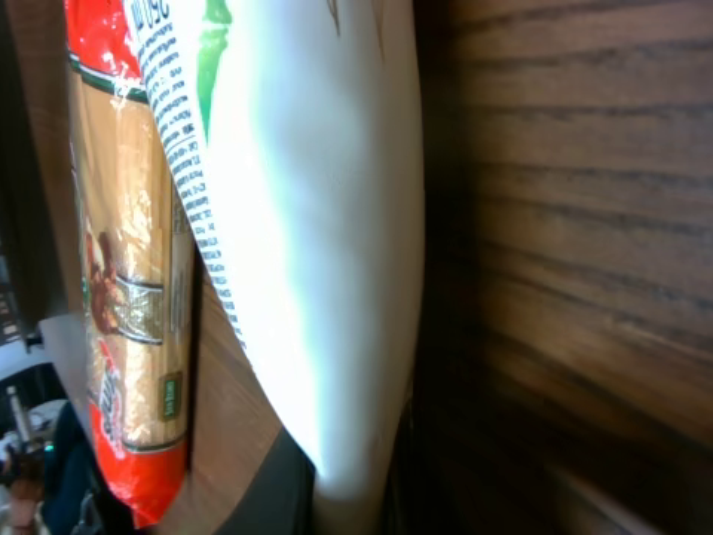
Camera-to-surface at (192, 388) range? Answer in a sentence. -> Seen from the camera, the surface at (192, 388) lies at a depth of 24.2 centimetres.
is the surface at (480, 124) further away than 4 centimetres from cam
Reply YES or NO. -> YES
Is the surface at (630, 177) nearer to the point the photo was taken from than the surface at (529, 504)? Reply YES or NO. -> YES
Can you measure the surface at (480, 124) to the surface at (192, 388)? Answer in a sentence. -> From the surface at (480, 124) to the surface at (192, 388) it is 20.7 centimetres.
Tell me how far into the scene the surface at (415, 272) sits, measured from the camera. Answer in a sentence. -> The camera is separated from the surface at (415, 272) by 7.4 centimetres.
Distance of the surface at (529, 504) relative to the surface at (479, 247)? Answer in a sentence. -> The vector from the surface at (479, 247) to the surface at (529, 504) has a length of 5.3 centimetres.
Find the distance between the surface at (479, 247) and the camera. Use a full sentence. -> The distance from the camera to the surface at (479, 247) comes out to 9.3 centimetres.
